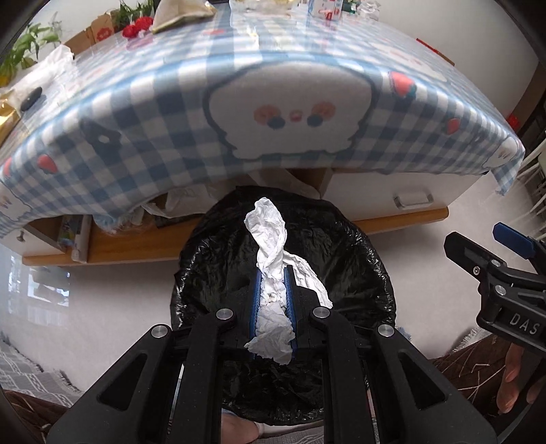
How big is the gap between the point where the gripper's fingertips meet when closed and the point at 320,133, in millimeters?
103

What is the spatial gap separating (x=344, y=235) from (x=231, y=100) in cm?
22.0

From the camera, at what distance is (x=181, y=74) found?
82mm

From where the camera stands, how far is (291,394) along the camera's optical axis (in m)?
0.205

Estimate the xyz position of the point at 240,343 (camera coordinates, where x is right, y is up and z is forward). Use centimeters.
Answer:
(-1.1, -4.4, 6.8)

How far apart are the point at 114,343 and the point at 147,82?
62.8 centimetres

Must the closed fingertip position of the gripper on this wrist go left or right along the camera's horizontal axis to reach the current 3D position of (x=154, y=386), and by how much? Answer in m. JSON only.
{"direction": "left", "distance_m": 0.035}

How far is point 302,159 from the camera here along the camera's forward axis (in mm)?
160

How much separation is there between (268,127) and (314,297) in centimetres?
10.2

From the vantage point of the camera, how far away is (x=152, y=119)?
3.84 inches

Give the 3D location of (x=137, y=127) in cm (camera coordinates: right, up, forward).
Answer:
(-8.1, 5.9, 9.8)

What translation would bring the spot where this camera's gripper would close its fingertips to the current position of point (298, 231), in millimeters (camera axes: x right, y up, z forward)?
(38, 25, 161)

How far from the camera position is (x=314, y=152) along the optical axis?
152 millimetres

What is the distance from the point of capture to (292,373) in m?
0.274

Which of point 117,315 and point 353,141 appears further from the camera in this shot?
point 117,315

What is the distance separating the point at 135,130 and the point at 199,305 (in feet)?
0.749

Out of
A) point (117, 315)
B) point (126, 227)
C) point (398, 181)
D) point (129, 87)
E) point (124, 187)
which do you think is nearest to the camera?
point (129, 87)

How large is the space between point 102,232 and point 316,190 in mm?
435

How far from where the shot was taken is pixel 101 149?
0.102 metres

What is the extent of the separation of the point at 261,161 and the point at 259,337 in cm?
12.5

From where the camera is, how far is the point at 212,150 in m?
0.135

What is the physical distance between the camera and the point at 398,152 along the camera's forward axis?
155mm

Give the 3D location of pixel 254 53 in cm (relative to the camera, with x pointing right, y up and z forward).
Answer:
(-0.9, 9.6, 8.9)

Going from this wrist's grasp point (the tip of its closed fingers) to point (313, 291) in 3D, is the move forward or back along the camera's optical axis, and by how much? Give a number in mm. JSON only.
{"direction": "back", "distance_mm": 34}

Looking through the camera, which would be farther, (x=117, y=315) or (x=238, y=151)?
(x=117, y=315)

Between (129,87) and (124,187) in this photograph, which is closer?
(129,87)

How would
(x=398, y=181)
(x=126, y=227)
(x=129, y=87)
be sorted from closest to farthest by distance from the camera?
(x=129, y=87)
(x=398, y=181)
(x=126, y=227)
